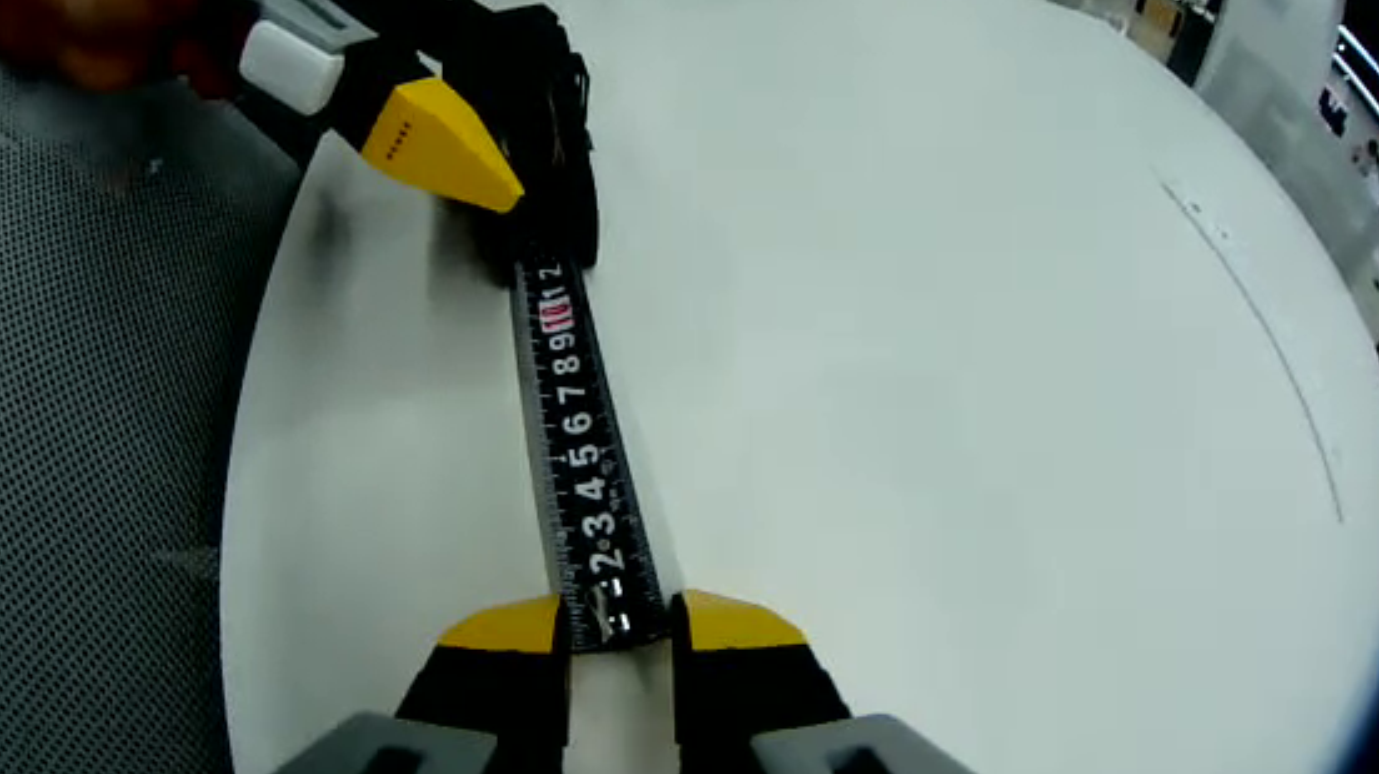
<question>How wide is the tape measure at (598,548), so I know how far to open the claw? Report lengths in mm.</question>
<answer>25mm</answer>
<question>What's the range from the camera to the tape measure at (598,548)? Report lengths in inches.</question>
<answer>4.9in</answer>
